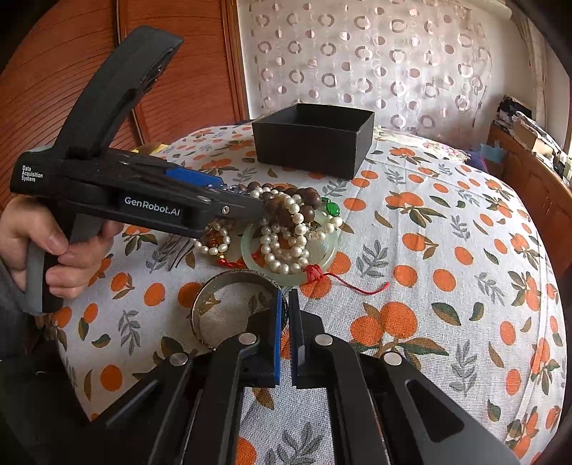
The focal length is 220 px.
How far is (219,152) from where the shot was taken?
1.046ft

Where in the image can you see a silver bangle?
[211,304]

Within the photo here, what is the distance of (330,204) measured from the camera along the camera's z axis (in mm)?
192

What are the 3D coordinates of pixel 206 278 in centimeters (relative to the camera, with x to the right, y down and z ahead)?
(-5.7, 2.7, 15.2)

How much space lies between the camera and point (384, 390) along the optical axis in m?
0.056

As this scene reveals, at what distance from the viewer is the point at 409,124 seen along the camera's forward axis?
5.132 feet

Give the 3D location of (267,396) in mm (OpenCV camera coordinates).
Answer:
(-9, 81, 95)

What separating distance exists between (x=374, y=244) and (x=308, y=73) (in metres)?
2.143

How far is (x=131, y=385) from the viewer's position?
93mm

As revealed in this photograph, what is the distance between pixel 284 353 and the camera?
0.113 metres

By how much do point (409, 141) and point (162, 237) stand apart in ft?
4.202

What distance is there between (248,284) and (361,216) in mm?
113

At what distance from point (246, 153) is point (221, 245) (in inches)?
7.52

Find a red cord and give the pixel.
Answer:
(368,293)

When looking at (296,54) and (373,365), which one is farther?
(296,54)

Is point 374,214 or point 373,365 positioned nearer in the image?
point 373,365

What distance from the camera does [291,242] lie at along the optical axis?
155mm

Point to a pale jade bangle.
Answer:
[322, 258]

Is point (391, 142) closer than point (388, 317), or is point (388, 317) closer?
point (388, 317)

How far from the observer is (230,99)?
3.721 feet
